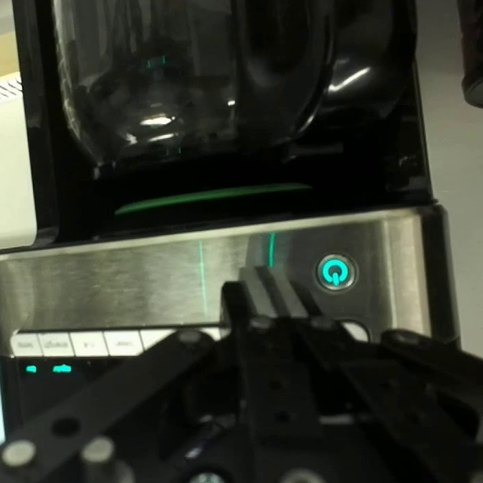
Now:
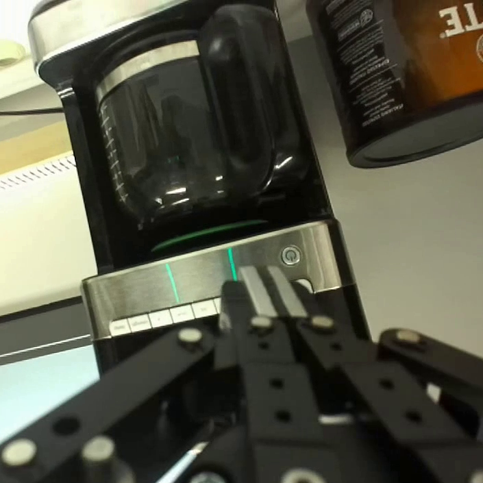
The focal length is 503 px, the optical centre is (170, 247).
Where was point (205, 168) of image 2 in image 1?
[209, 81]
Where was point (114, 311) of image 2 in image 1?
[26, 314]
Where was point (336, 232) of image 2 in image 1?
[437, 228]
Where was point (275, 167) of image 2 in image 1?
[329, 89]
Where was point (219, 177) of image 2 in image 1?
[231, 100]
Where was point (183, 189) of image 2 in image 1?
[167, 118]
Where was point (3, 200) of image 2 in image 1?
out of view
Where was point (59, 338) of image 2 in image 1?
hidden
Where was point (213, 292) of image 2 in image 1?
[185, 315]
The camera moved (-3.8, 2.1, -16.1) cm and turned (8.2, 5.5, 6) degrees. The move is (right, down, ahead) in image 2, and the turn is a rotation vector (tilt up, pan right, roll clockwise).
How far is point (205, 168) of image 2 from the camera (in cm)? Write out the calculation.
Same point in image 1: (209, 81)
Lens distortion: small
With the camera's turn undone = (209, 81) rotated by (-8.2, -5.5, -6) degrees = (147, 157)
Disparity in x = 147 − 205 = -58 px
Pixels from centre = 147 − 170 = -23 px
Depth = (focal length × move right − pixels from centre × move ahead) ÷ disparity = (503 × (-3.8) − (-23) × (-16.1)) ÷ (-58) = (-1911.4 − 370.3) ÷ (-58) = -2281.7 ÷ (-58) = 39.3 cm
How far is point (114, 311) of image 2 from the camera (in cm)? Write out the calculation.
Same point in image 1: (26, 314)
Lens distortion: small
With the camera's turn undone = (26, 314) rotated by (-8.2, -5.5, -6) degrees = (-21, 411)
Disparity in x = -21 − 114 = -135 px
Pixels from centre = -21 − 170 = -191 px
Depth = (focal length × move right − pixels from centre × move ahead) ÷ disparity = (503 × (-3.8) − (-191) × (-16.1)) ÷ (-135) = (-1911.4 − 3075.1) ÷ (-135) = -4986.5 ÷ (-135) = 36.9 cm
